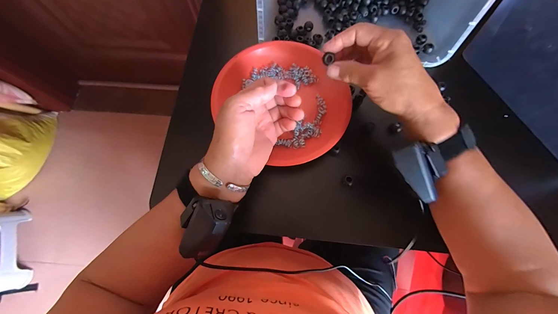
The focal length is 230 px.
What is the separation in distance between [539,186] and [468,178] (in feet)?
0.918

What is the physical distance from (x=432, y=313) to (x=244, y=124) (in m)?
0.602

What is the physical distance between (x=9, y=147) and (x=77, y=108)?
1.418ft

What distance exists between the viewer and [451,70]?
51.4 centimetres

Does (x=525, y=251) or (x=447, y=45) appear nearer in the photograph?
(x=525, y=251)

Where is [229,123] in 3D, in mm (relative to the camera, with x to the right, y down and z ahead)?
(-49, -33, 232)

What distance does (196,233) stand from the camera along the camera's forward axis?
0.707 feet

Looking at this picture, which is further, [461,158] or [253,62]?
[253,62]

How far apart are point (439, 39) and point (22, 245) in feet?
5.296

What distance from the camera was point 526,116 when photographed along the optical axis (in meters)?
0.350

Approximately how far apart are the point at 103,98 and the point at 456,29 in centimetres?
159.0

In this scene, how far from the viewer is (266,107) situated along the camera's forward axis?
296mm

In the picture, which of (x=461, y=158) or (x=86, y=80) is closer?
(x=461, y=158)

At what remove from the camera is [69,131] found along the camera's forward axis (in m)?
1.164

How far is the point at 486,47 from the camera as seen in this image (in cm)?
35.6

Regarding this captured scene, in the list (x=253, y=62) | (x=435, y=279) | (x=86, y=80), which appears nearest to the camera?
(x=253, y=62)

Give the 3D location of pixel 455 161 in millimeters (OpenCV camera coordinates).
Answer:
(180, 4, 239)

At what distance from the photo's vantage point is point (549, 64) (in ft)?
0.950

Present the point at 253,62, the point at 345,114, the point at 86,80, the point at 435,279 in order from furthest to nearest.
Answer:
the point at 86,80 > the point at 435,279 > the point at 253,62 > the point at 345,114

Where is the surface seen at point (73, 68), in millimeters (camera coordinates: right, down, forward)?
(-1077, -465, 1232)

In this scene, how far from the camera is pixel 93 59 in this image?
1.183 metres

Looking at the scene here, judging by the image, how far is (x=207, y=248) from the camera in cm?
23.4

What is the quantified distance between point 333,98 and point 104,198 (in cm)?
131.3
